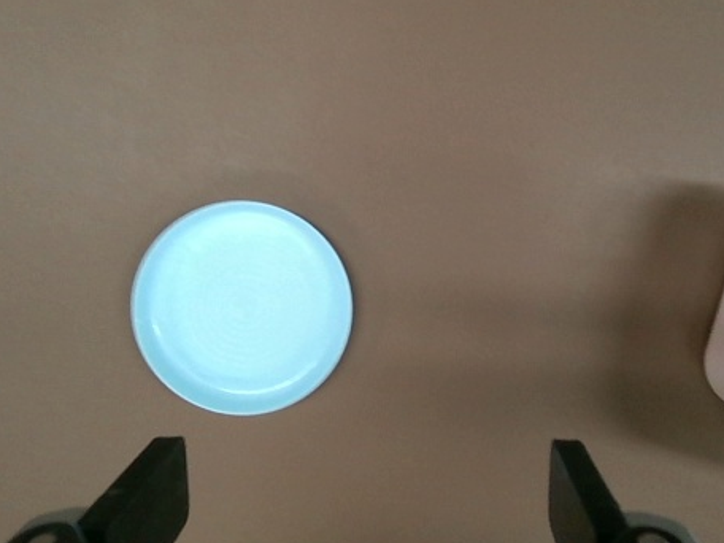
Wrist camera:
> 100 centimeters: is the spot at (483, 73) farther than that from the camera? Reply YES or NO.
NO
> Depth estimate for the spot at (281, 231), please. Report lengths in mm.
About 549 millimeters
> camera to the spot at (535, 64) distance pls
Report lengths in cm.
About 54.6 centimeters
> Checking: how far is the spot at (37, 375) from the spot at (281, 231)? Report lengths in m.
About 0.248 meters
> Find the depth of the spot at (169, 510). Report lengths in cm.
About 14.7 centimeters
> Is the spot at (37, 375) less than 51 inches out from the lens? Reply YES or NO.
YES
